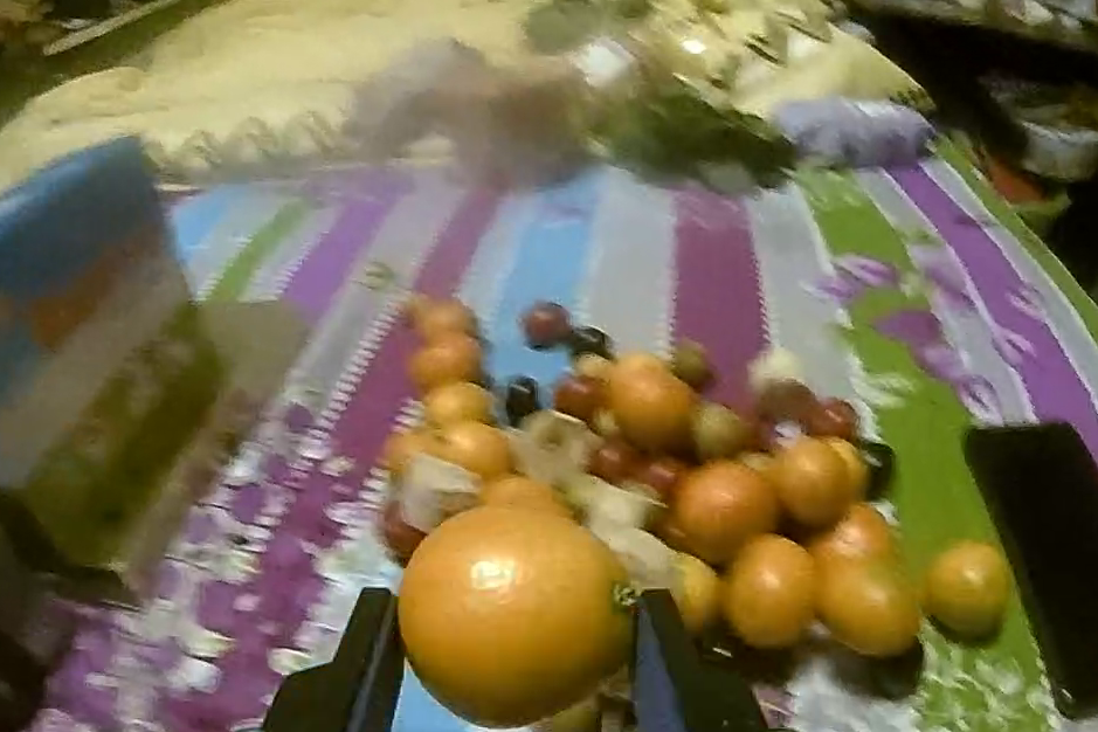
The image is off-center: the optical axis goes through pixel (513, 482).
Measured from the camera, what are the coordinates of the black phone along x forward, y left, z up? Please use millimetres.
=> [231, -256, -68]
